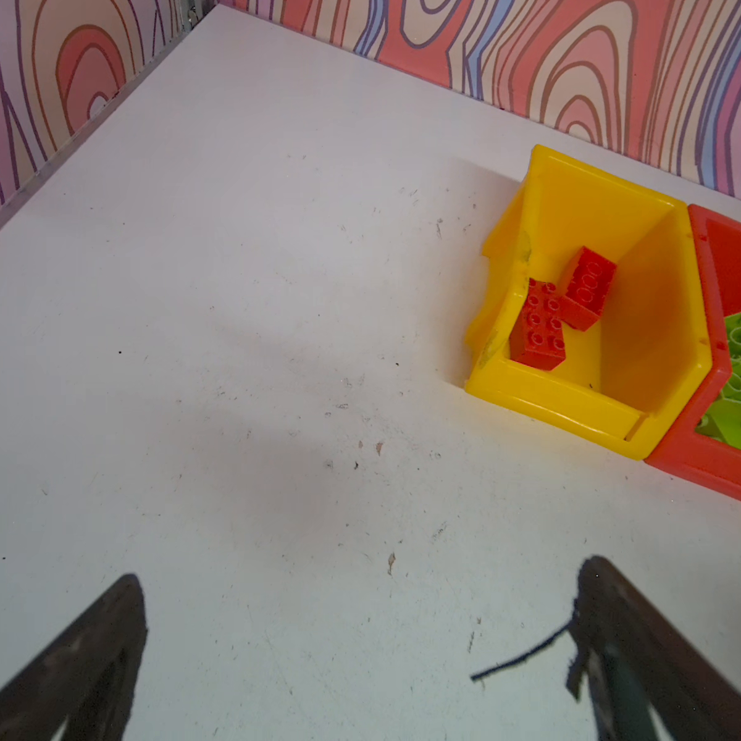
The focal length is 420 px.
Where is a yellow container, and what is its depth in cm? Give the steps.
Position in the image: (633, 368)
Edge pixels: (550, 423), (644, 188)
Apparent span = sqrt((644 - 550)^2 + (423 - 188)^2) = 253 px
Actual span ≈ 18.5 cm
Depth = focal length * actual span / apparent span = 420 * 18.5 / 253 = 30.7 cm
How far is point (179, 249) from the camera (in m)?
0.318
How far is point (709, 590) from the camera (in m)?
0.261
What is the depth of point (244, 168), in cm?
36.8
